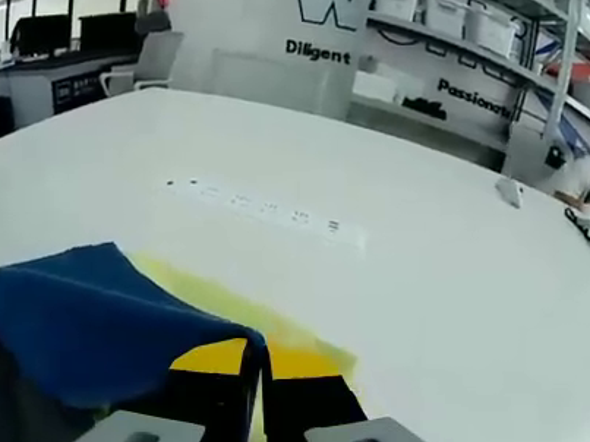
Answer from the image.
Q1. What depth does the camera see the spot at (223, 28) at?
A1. 85.1 in

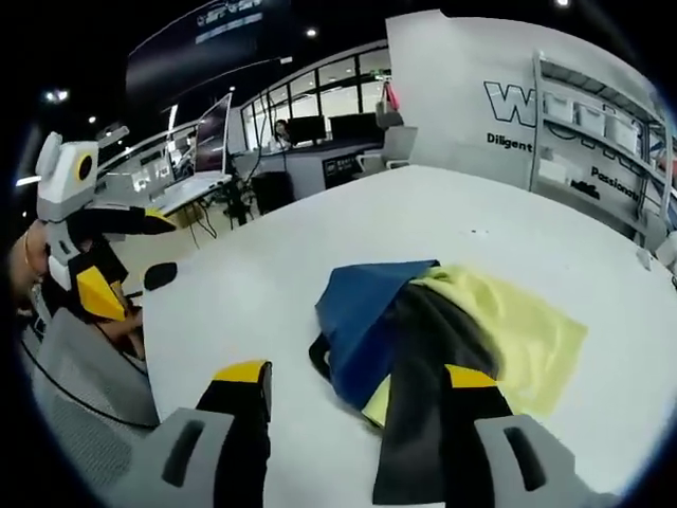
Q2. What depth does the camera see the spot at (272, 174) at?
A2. 93.2 in

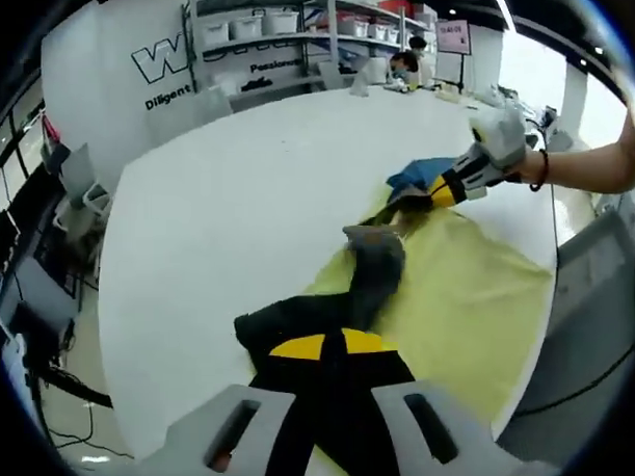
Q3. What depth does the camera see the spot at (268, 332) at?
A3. 5.5 in

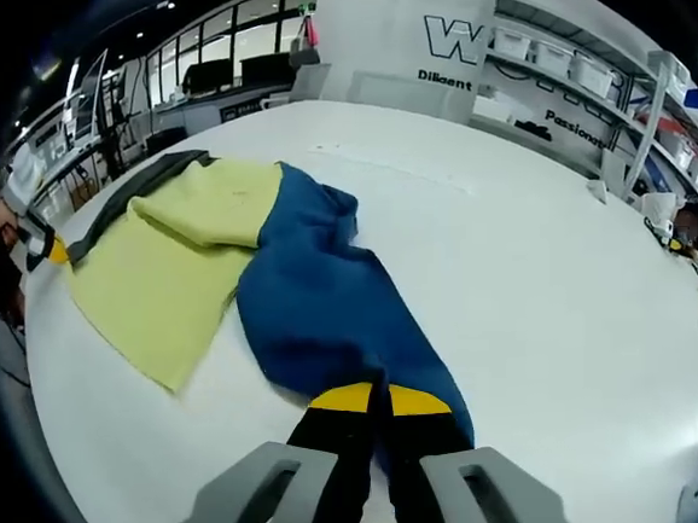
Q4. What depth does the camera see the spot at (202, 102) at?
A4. 64.2 in

